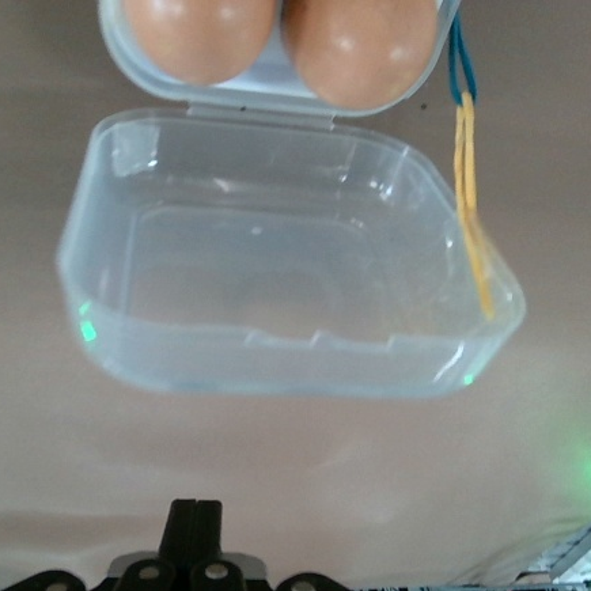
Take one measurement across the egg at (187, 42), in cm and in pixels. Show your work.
Physical size ≈ 3.3 cm
Endpoints: (137, 42), (265, 42)
Size in the image = 265 - 137 = 128 px
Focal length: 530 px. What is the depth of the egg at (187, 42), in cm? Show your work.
Depth = focal length × physical size / size in the image = 530 × 3.3 / 128 = 13.7 cm
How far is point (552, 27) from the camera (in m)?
0.188
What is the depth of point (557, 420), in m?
0.405
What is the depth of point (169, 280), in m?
0.266
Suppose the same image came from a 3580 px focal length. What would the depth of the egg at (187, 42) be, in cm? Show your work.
Depth = focal length × physical size / size in the image = 3580 × 3.3 / 128 = 92.3 cm
